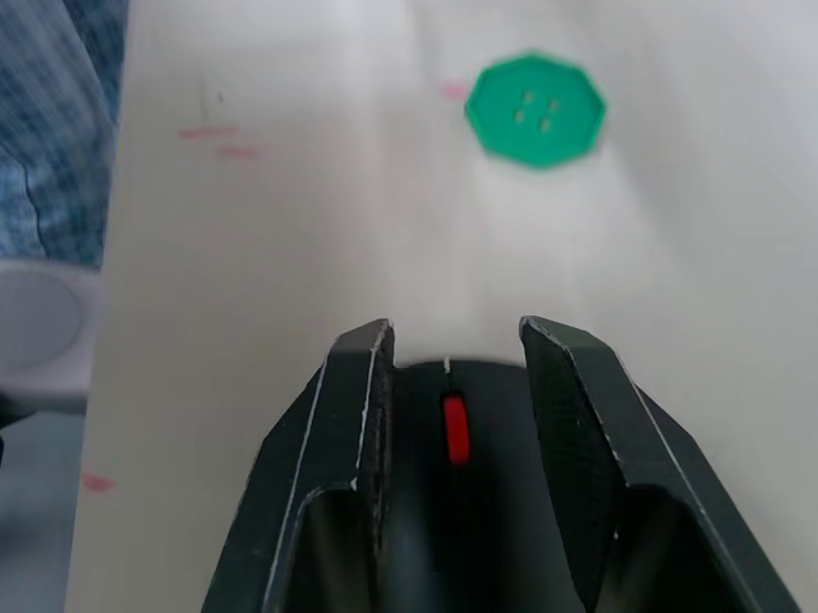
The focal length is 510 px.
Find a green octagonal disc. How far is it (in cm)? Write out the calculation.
Pixel: (534, 109)
Endpoints: (473, 89), (598, 130)
Apparent span = √((598 − 473)² + (130 − 89)²) = 132 px
True span ≈ 4.7 cm
Depth = focal length × true span ÷ apparent span = 510 × 4.7 ÷ 132 = 18.2 cm
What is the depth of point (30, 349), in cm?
29.6
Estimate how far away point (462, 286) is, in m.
0.159
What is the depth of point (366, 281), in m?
0.159
